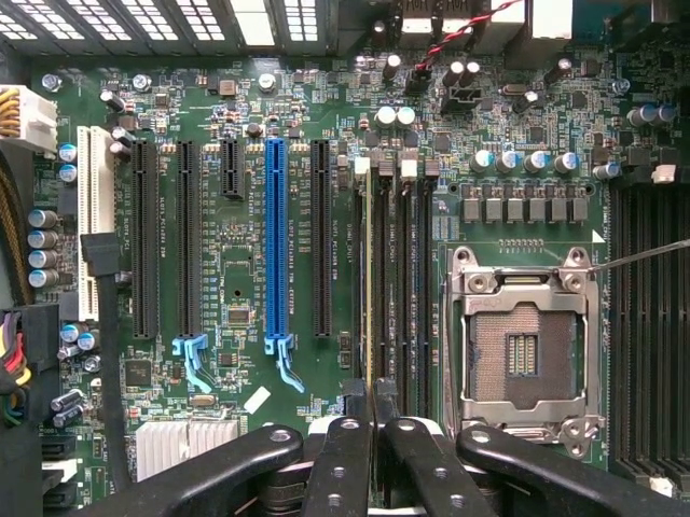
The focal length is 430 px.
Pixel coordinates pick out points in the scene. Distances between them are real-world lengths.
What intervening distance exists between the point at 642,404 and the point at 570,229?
0.09m

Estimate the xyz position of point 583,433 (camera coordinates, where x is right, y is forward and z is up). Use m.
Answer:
(0.115, 0.201, -0.081)

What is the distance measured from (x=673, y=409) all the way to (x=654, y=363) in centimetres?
2.4

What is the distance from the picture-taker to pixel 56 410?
0.19 metres

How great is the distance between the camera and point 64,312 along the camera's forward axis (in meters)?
0.20

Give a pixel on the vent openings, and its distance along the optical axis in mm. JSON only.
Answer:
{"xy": [260, 16], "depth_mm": 171}

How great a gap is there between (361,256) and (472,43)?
4.38 inches

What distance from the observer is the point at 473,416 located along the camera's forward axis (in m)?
0.20

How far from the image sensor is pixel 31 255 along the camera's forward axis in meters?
0.19

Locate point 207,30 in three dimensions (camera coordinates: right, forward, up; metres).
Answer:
(-0.058, 0.180, 0.100)

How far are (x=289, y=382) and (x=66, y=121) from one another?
161 mm

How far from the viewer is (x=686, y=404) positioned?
20.5cm

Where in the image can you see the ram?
[369,270]

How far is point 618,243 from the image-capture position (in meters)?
0.20

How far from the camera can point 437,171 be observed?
18.3 cm

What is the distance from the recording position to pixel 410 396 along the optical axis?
200 millimetres
